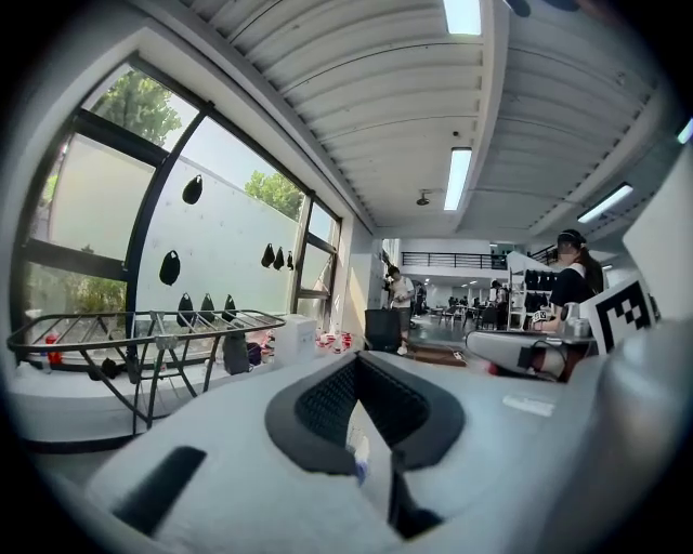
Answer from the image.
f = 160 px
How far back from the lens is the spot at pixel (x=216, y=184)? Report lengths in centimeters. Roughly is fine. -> Estimated at 109 centimeters.
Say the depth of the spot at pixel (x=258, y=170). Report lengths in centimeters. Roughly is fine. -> About 146 centimeters.
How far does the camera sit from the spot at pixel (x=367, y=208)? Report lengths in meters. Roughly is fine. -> Close to 3.15 meters.
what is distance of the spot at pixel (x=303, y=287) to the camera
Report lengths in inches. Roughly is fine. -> Approximately 92 inches.
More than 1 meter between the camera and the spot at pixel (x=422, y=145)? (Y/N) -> Y.
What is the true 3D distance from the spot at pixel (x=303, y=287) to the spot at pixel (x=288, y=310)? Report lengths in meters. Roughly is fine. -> It's about 0.43 meters.
